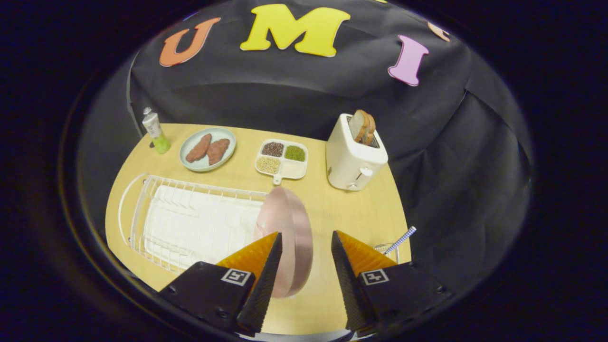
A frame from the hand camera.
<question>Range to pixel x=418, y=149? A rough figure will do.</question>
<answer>75 cm</answer>
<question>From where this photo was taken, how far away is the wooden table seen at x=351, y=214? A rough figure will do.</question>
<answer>43 cm</answer>
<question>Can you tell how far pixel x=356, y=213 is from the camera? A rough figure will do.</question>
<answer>43 cm</answer>
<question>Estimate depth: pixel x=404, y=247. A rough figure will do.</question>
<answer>38 cm</answer>
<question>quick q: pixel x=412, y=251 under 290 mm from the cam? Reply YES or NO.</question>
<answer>NO</answer>
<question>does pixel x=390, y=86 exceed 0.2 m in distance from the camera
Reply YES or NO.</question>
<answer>YES</answer>
